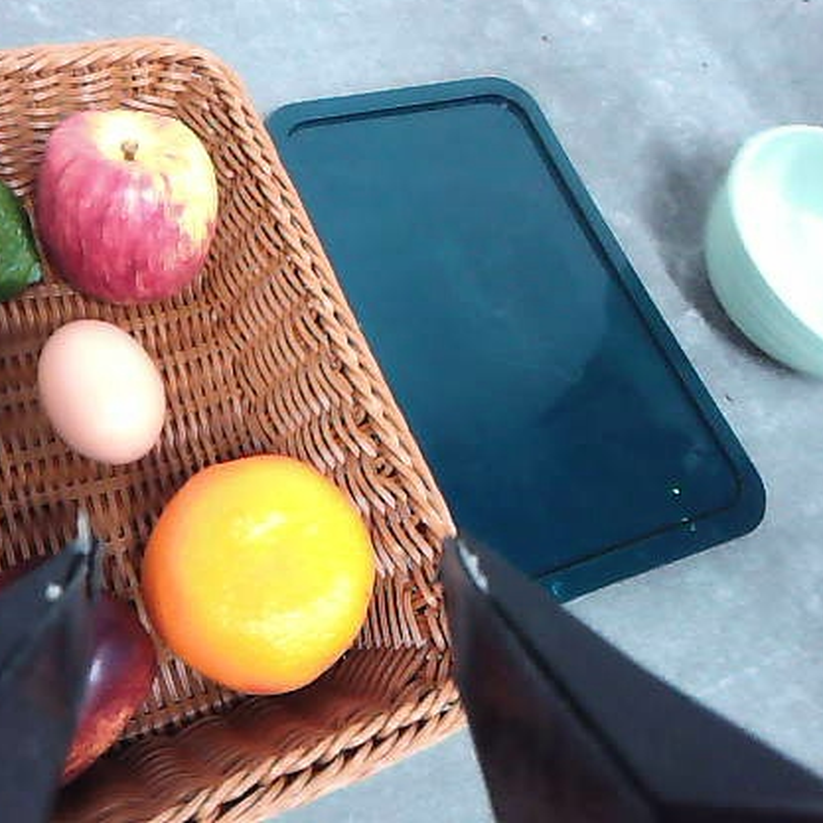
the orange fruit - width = 7.5 centimeters
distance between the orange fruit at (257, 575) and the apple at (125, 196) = 14.3 centimeters
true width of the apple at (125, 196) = 6.8 centimeters
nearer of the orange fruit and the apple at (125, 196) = the orange fruit
